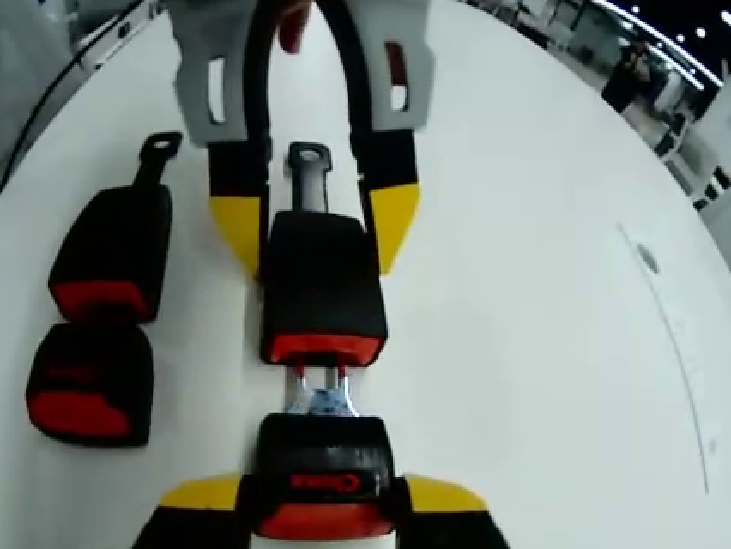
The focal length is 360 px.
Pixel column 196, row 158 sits 22 cm from the camera.
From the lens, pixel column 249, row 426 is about 14 cm away.
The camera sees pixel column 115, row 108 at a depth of 24 cm.
